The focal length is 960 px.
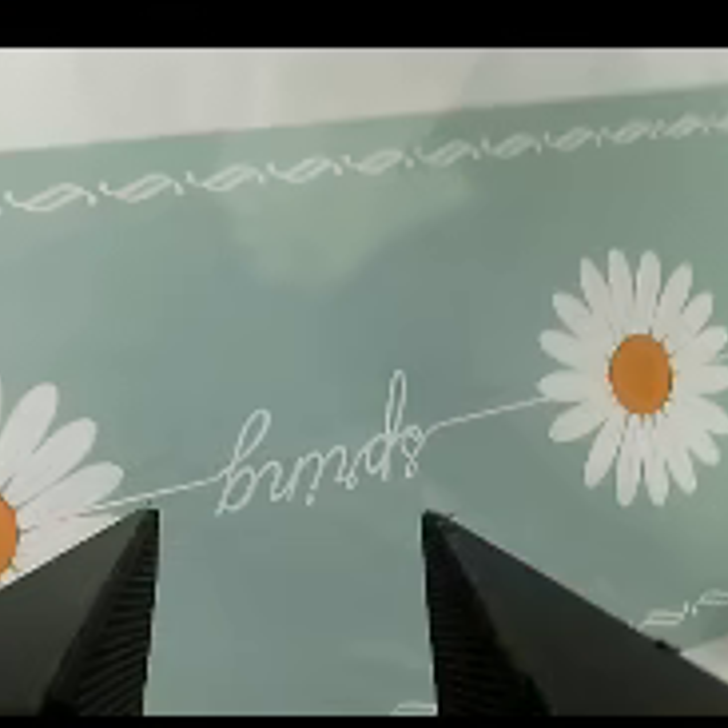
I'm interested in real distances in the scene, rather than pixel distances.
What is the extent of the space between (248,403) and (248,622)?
0.09 m

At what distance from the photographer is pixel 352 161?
40.1cm

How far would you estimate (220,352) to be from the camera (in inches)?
14.50

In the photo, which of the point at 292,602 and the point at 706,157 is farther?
the point at 706,157

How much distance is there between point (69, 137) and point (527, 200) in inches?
8.02

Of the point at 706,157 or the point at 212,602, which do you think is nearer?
the point at 212,602

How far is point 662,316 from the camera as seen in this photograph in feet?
1.55

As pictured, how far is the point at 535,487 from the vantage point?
0.43m

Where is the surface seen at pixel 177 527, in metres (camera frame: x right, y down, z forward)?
(-0.070, 0.061, 0.354)

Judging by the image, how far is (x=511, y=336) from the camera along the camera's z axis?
43.0 centimetres

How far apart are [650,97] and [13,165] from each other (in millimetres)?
303

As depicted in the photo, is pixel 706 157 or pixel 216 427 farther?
pixel 706 157

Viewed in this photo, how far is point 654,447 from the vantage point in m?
0.46

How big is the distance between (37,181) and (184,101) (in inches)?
2.58

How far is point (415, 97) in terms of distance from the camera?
41.7cm

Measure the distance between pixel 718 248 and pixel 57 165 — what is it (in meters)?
0.32

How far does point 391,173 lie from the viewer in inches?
16.12

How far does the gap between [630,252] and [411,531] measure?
176mm

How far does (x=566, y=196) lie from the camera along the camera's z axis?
450mm

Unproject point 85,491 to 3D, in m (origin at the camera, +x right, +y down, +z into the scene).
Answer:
(-0.101, 0.046, 0.340)

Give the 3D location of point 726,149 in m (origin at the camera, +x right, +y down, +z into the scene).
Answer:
(0.182, -0.108, 0.498)
